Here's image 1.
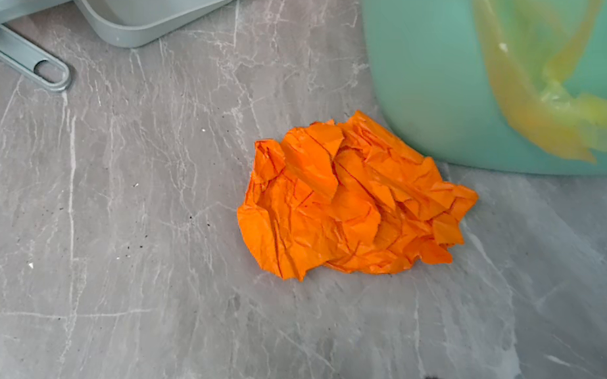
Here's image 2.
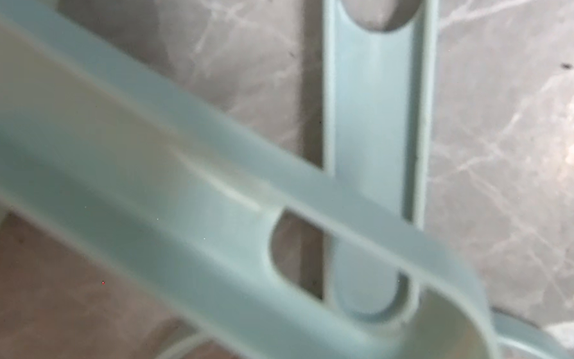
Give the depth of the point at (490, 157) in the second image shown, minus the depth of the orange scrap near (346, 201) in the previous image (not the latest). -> -180 mm
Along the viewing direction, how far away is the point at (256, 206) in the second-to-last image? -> 240 mm
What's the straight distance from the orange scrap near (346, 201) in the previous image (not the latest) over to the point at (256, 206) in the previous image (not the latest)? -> 50 mm
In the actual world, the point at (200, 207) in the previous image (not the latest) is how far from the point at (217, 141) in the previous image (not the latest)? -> 41 mm
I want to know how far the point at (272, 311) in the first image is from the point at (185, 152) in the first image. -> 98 mm
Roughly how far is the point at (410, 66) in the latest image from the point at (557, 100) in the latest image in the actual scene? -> 28 mm
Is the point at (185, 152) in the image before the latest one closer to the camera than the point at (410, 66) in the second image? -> no
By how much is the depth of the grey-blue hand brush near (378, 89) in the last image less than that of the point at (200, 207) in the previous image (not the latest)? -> 177 mm
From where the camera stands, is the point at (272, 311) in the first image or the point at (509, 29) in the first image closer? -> the point at (509, 29) in the first image
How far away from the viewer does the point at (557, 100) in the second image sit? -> 70 mm
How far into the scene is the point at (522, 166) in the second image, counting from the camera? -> 75 mm
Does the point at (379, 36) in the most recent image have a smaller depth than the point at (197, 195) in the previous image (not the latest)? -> yes
